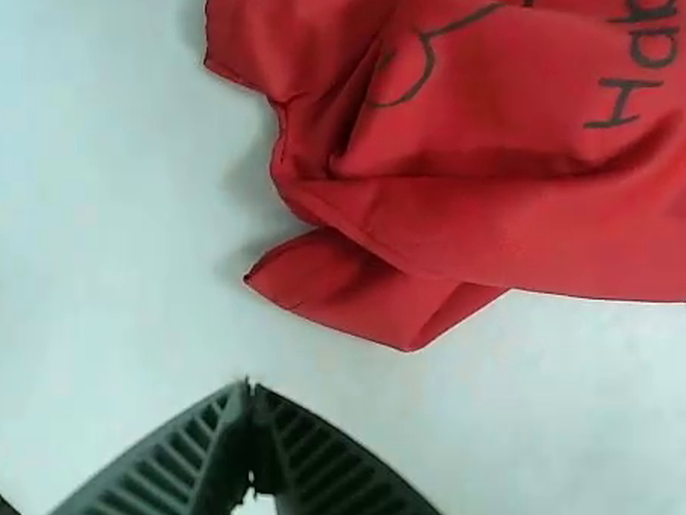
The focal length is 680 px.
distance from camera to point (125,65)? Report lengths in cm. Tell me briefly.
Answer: Point (125,65) appears at a camera distance of 25.5 cm.
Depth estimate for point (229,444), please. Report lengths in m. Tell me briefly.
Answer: Point (229,444) sits 0.109 m from the camera.
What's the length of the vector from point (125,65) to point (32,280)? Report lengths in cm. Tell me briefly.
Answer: The straight-line distance between point (125,65) and point (32,280) is 9.2 cm.
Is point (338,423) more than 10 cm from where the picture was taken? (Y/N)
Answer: Y
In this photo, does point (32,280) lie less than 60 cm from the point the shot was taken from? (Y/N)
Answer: Y
